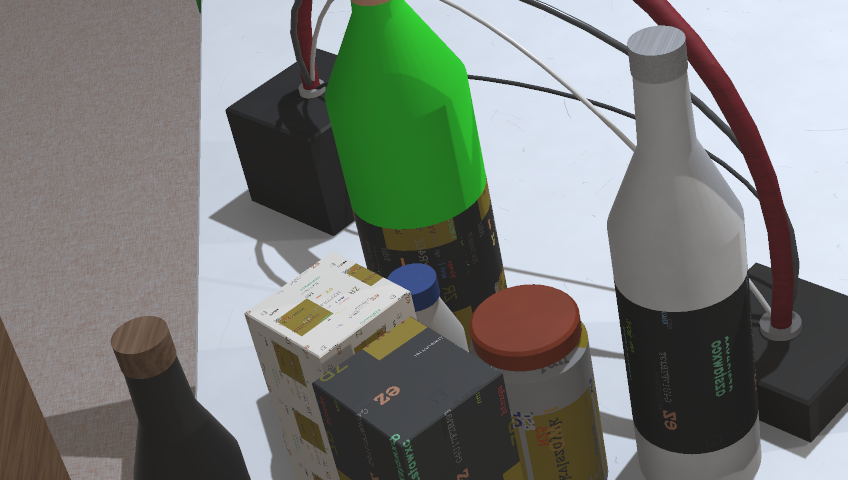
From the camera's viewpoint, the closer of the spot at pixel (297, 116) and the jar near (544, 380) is the jar near (544, 380).
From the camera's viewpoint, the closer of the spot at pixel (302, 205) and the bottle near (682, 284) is the bottle near (682, 284).
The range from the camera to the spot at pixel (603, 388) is 41.9 inches.
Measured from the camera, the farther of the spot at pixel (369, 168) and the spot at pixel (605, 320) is the spot at pixel (605, 320).
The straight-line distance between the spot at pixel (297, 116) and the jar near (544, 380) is 16.0 inches.
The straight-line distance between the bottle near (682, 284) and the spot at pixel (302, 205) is 18.2 inches.
